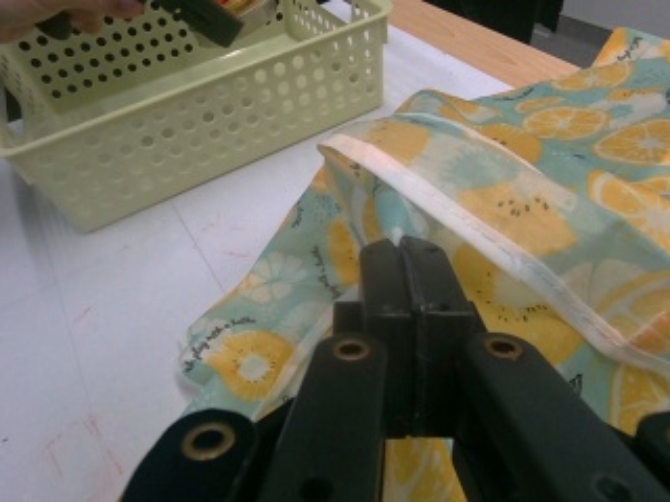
Roughly how far is pixel (x=243, y=86) from pixel (x=250, y=78) in the actual scene in metres? Number only. 0.008
I need to know which of pixel (x=103, y=335) and pixel (x=88, y=233) is farther from the camera. pixel (x=88, y=233)
Find the real distance, not the image one, between pixel (x=88, y=233) and pixel (x=208, y=210). I need it in metres. Number only. 0.090
From pixel (x=103, y=335), how far is pixel (x=1, y=222) in metres? Number only. 0.163
Find the distance between pixel (x=208, y=210) and the camera. I need it in metres. Number only. 0.345
At what distance from the camera does pixel (x=1, y=222) appear in metres? Number only. 0.367
